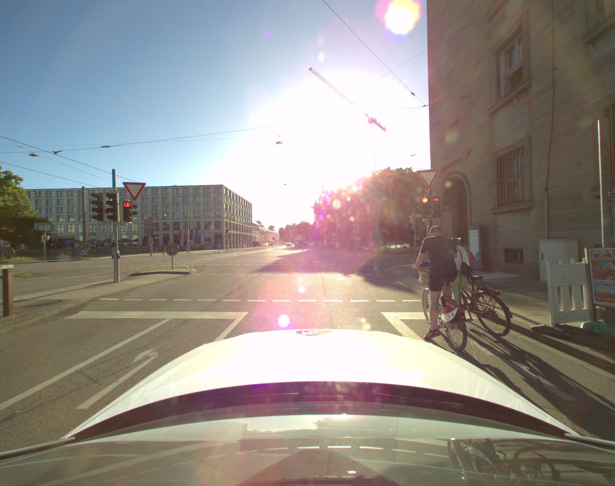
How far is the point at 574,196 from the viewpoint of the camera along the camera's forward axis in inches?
258

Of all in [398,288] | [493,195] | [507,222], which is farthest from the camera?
[493,195]

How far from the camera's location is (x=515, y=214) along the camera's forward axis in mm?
8482

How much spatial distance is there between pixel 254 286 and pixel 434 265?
6346mm

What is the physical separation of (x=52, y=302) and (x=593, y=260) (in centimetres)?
1162

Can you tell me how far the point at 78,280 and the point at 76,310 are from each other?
24.2 ft

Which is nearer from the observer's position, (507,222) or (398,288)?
(398,288)

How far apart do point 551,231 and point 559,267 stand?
5.06 meters

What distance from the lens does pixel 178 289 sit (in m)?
7.80

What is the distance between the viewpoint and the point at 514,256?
867cm

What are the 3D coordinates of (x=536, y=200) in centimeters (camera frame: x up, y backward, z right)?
(136, -767, 750)

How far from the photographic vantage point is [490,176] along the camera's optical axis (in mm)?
9649

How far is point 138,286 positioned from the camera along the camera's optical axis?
8461 millimetres

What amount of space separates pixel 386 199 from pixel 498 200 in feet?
112

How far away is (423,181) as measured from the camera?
8.31m

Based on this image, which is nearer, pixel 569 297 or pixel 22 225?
pixel 569 297

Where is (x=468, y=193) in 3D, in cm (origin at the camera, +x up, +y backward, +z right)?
(229, -1103, 749)

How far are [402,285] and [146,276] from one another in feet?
36.1

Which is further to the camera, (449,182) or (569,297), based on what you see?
(449,182)

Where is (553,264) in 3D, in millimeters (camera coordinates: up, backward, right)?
(-356, -3686, 3873)

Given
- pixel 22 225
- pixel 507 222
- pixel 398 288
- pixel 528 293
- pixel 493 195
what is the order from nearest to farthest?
pixel 528 293
pixel 398 288
pixel 507 222
pixel 493 195
pixel 22 225

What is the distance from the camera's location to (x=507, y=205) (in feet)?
28.4

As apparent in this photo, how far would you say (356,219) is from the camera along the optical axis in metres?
42.8
